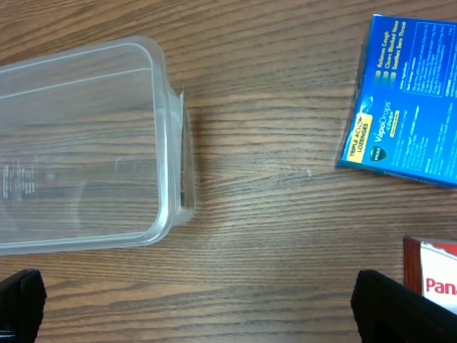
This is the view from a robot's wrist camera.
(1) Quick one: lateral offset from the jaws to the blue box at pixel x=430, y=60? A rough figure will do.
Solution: Right by 16 cm.
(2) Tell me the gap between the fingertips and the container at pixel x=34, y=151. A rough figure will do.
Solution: Approx. 30 cm.
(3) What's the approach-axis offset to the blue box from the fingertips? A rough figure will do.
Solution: Approx. 17 cm.
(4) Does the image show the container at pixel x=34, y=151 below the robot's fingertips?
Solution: No.
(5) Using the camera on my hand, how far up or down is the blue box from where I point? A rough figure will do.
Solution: Up by 5 cm.
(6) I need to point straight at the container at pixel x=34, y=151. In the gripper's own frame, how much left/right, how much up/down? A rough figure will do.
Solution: Left by 17 cm / down by 5 cm.
